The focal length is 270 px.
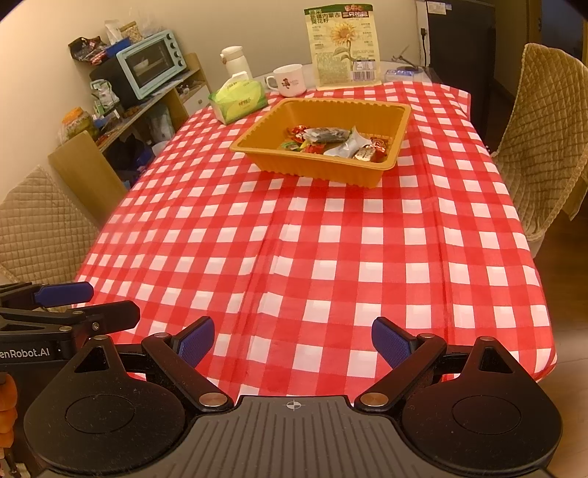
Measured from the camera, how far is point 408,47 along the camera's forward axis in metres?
0.986

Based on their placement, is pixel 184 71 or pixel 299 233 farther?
pixel 184 71

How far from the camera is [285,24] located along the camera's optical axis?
1034 millimetres

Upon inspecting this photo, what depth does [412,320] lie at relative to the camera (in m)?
0.269

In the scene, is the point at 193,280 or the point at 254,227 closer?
the point at 193,280

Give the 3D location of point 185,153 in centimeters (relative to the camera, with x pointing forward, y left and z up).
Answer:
(62.4, 27.3, 25.5)

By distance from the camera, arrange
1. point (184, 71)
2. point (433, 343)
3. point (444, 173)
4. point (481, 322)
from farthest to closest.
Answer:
point (184, 71)
point (444, 173)
point (481, 322)
point (433, 343)

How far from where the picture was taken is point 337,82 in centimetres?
65.9

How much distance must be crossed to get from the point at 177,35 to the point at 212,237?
1509 mm

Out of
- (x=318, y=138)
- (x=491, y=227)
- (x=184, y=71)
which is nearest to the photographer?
(x=491, y=227)

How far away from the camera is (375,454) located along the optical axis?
0.040 meters

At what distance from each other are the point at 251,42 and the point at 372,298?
1495mm

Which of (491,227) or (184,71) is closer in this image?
(491,227)

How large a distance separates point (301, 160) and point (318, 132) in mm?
104

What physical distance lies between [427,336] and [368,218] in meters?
0.291

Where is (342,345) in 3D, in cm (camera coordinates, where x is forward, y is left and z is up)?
(27.2, -5.1, -9.4)

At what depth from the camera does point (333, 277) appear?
12.75 inches

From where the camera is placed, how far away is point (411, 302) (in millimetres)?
282

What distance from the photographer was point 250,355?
0.919 feet

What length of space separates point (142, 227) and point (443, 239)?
0.517 meters

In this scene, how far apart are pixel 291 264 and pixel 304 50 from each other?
52.79 inches

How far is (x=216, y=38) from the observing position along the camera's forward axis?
3.717 feet

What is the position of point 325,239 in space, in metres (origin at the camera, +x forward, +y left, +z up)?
(0.359, -0.041, 0.020)
